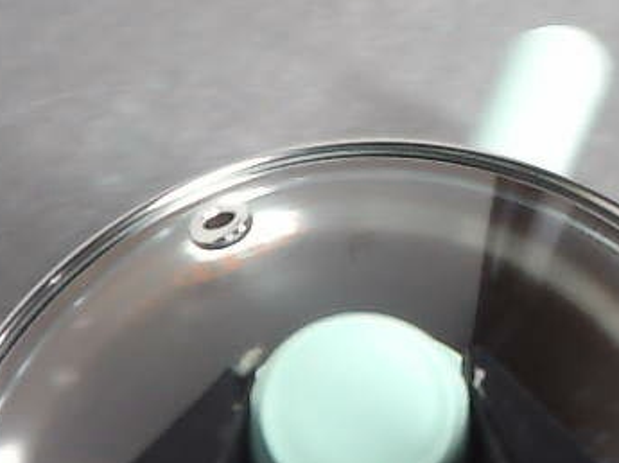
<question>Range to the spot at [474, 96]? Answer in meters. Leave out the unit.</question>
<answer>0.386</answer>
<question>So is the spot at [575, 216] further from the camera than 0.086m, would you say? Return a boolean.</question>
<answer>true</answer>
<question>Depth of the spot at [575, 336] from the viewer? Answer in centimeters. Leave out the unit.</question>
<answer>16.2</answer>
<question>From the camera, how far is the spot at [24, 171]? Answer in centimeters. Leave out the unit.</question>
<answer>37.2</answer>
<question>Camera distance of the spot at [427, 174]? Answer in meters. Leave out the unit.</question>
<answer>0.180</answer>
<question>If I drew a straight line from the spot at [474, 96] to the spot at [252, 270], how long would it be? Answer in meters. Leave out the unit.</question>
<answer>0.239</answer>
